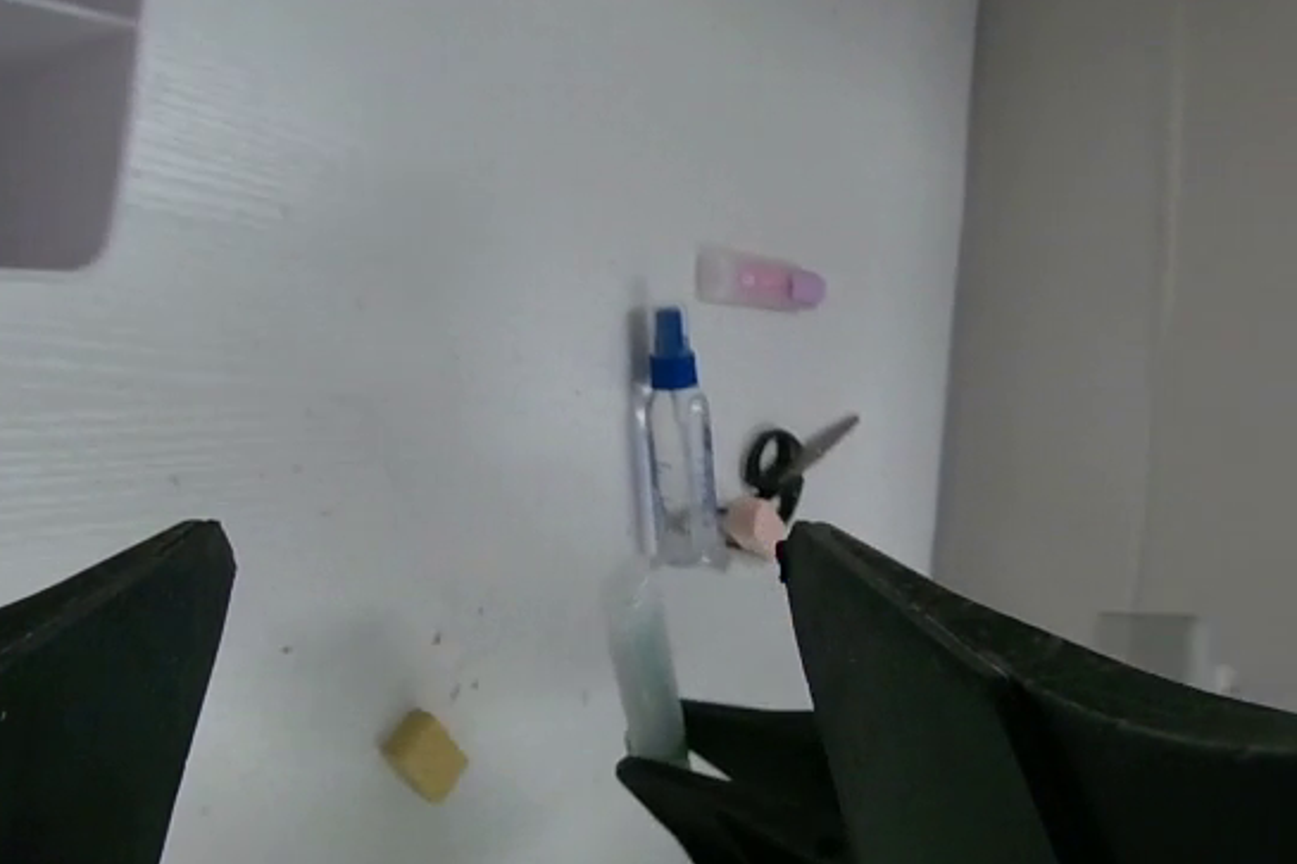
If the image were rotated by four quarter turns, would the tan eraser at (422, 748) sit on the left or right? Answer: left
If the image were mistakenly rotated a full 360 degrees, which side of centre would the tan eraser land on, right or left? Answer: left
